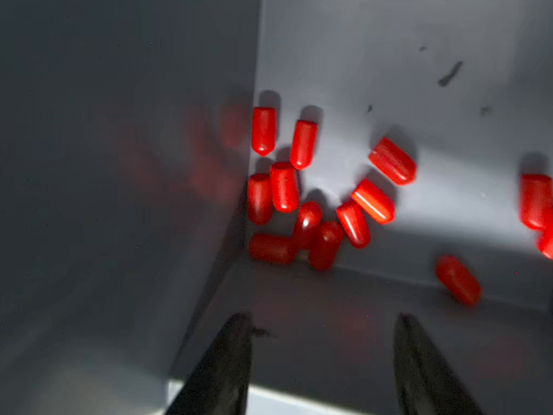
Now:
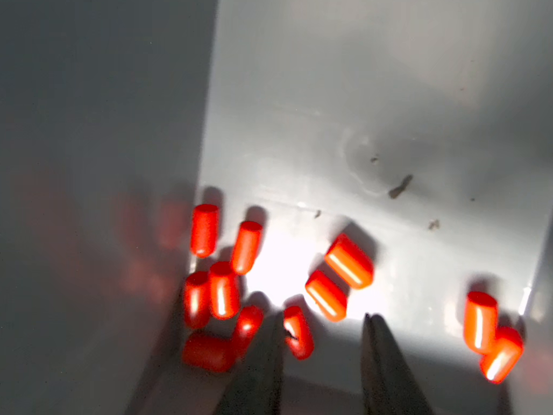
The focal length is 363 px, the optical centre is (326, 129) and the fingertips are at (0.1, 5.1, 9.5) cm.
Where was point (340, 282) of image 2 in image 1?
[387, 186]
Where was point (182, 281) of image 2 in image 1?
[245, 177]
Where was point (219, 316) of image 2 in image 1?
[282, 209]
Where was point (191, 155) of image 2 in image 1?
[248, 64]
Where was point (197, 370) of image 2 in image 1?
[262, 263]
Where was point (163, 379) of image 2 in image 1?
[231, 270]
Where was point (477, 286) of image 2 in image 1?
[531, 166]
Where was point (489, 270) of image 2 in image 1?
[542, 151]
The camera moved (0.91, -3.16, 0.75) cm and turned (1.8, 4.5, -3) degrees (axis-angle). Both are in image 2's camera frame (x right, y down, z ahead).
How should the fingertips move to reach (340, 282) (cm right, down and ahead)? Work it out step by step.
Match in image 1: (387, 186)
Lens distortion: small
With the camera's turn undone = (387, 186) rotated by (-1.8, -4.5, 3) degrees = (355, 199)
Disparity in y = 199 - 282 = -83 px
Pixels from centre = 199 - 129 = 70 px
Depth = (focal length * move down - pixels from centre * move ahead) / disparity = (363 * (-3.16) - 70 * 0.75) / (-83) = (-1147.08 - 52.5) / (-83) = -1199.58 / (-83) = 14.5 cm
Right of the camera: about 0.6 cm
Down from the camera: about 5.7 cm
From the fingertips = (right, down, depth) - fingertips = (0.6, 5.7, 14.5) - (0.1, 5.1, 9.5) = (0.5, 0.6, 5.0) cm
If I closed now, would that point be between the fingertips? no
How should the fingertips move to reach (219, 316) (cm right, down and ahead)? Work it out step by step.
Match in image 1: (282, 209)
Lens distortion: small
With the camera's turn undone = (282, 209) rotated by (-1.8, -4.5, 3) degrees = (248, 219)
Disparity in y = 219 - 316 = -97 px
Pixels from centre = 219 - 129 = 90 px
Depth = (focal length * move down - pixels from centre * move ahead) / disparity = (363 * (-3.16) - 90 * 0.75) / (-97) = (-1147.08 - 67.5) / (-97) = -1214.58 / (-97) = 12.5 cm
Right of the camera: about -3.7 cm
Down from the camera: about 6.1 cm
From the fingertips = (right, down, depth) - fingertips = (-3.7, 6.1, 12.5) - (0.1, 5.1, 9.5) = (-3.8, 1.0, 3.0) cm
If I closed now, would that point be between the fingertips? no
